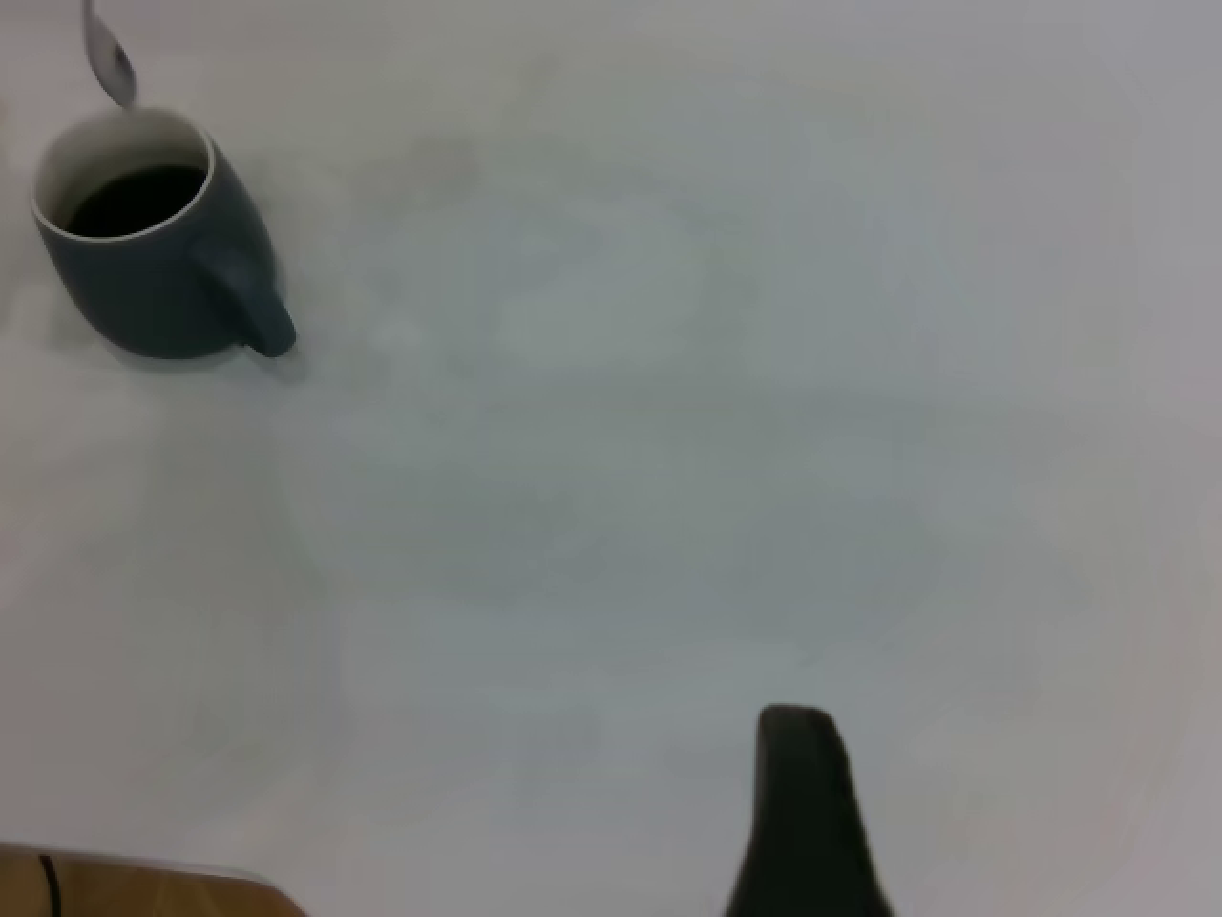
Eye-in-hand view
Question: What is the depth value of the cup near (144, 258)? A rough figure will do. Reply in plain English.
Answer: The cup near (144, 258) lies at roughly 21 inches from the camera.

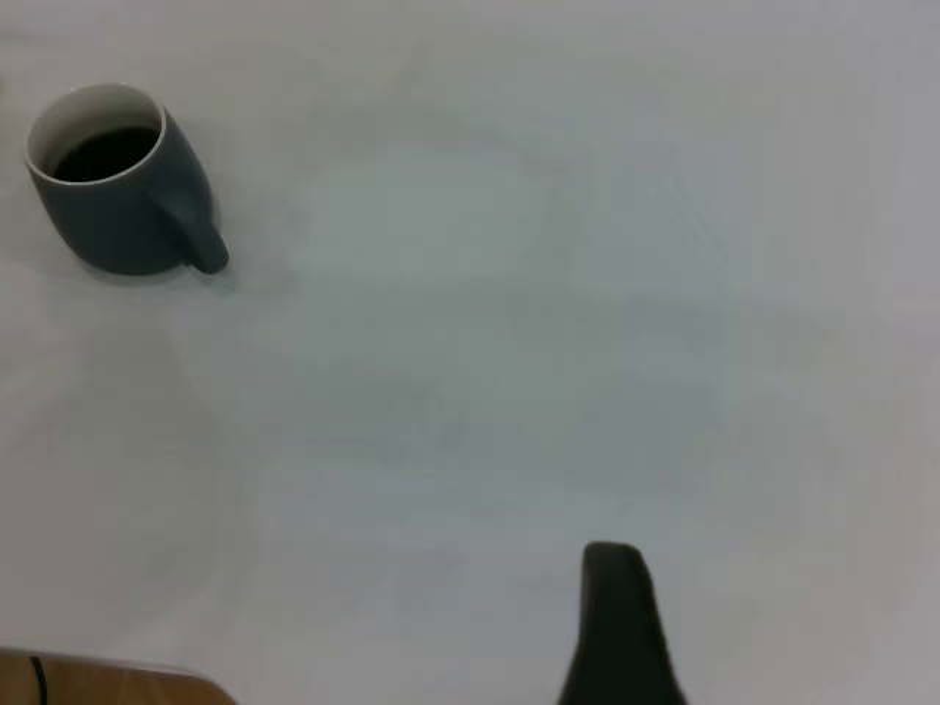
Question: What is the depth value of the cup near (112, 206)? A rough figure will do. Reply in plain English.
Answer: The cup near (112, 206) lies at roughly 21 inches from the camera.

